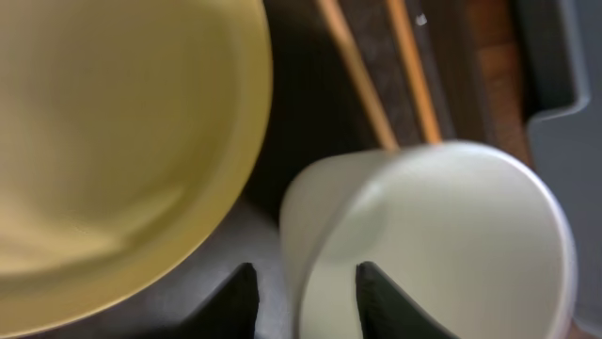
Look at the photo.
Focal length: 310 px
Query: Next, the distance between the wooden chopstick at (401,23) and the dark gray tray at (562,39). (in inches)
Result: 3.4
